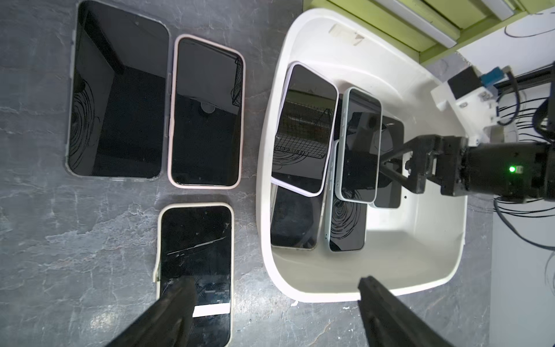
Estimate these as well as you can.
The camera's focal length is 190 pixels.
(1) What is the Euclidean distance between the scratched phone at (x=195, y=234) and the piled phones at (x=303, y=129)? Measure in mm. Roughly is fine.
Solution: 164 mm
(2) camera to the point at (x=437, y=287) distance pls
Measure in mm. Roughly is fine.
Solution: 413 mm
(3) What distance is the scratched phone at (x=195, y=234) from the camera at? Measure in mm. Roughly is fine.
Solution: 205 mm
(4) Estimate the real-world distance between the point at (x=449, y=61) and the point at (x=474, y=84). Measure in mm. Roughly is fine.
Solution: 313 mm
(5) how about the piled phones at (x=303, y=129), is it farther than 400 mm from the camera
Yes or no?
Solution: No
